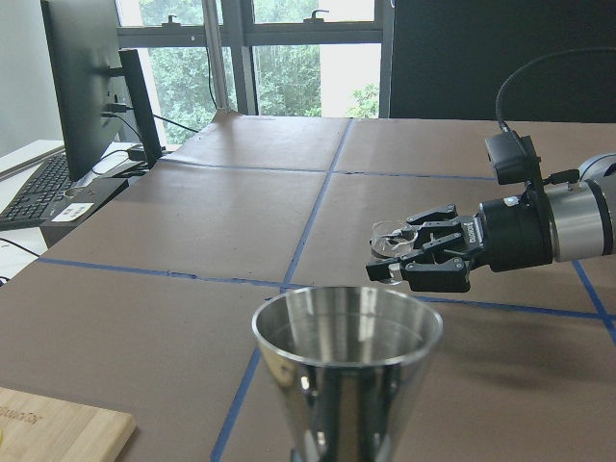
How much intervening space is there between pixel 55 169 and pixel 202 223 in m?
0.71

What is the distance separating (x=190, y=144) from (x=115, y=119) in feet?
0.59

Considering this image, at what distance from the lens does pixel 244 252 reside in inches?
27.30

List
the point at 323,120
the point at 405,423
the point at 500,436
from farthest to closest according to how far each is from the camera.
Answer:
the point at 323,120, the point at 500,436, the point at 405,423

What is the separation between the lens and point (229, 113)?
4.384 ft

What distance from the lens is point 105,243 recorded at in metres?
0.73

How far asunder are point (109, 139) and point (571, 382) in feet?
3.29

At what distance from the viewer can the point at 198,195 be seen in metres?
0.88

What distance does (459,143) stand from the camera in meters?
1.08

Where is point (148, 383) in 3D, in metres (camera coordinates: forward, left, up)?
(0.477, 0.170, -0.160)

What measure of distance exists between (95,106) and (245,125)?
420 mm

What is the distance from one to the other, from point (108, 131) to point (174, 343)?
0.69 metres

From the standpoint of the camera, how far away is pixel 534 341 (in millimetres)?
510

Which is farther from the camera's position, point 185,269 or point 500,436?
point 185,269

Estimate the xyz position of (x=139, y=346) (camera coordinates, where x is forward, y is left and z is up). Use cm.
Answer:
(52.6, 19.9, -13.3)

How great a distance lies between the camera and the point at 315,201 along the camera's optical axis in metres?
0.83

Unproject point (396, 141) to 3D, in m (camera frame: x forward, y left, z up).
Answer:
(1.107, -0.216, 0.229)

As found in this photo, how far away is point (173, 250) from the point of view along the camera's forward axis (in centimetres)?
70.6

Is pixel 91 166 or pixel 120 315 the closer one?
pixel 120 315

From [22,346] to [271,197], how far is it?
1.543 feet

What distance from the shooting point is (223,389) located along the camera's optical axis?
467 mm

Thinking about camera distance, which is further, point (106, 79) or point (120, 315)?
point (106, 79)

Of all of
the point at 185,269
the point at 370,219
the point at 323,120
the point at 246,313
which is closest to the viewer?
the point at 246,313
